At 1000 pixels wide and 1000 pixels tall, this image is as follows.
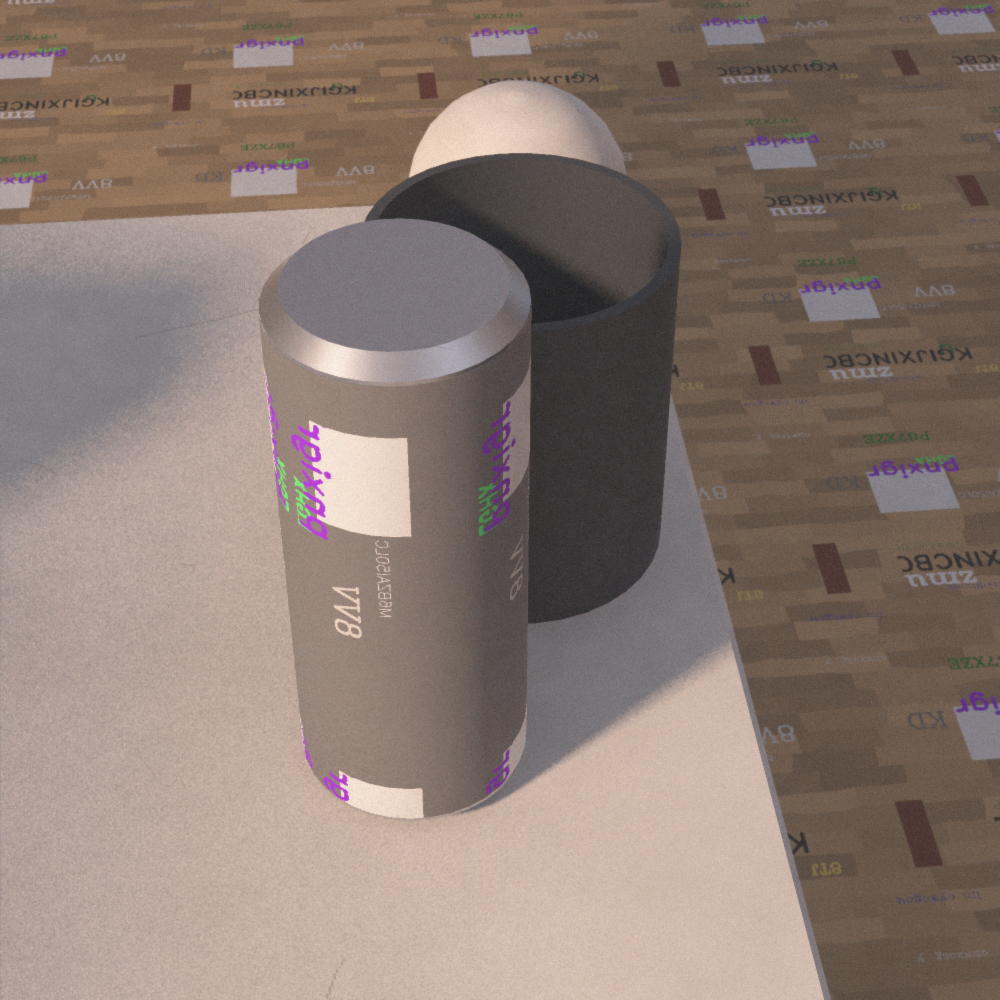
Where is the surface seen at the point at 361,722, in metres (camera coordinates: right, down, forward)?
(-0.030, 0.048, 0.417)

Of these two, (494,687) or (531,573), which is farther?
(531,573)

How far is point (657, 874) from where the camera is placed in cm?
43.0

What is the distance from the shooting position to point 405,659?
402 mm

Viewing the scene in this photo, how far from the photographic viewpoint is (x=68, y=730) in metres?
0.463

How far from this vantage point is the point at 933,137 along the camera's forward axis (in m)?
2.139

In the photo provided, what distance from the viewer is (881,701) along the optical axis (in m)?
1.496

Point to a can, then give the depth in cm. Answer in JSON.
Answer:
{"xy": [404, 509], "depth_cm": 37.4}

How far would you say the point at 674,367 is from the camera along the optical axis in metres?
1.820

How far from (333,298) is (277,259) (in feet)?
0.833

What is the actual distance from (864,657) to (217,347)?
40.92 inches

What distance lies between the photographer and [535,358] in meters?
0.434

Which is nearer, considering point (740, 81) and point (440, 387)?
point (440, 387)

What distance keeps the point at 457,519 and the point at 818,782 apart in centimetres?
110.3

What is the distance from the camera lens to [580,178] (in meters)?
0.484

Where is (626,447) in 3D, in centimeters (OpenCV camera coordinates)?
(3.1, -1.3, 46.4)

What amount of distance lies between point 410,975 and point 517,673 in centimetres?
6.9

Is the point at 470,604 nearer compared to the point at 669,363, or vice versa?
the point at 470,604
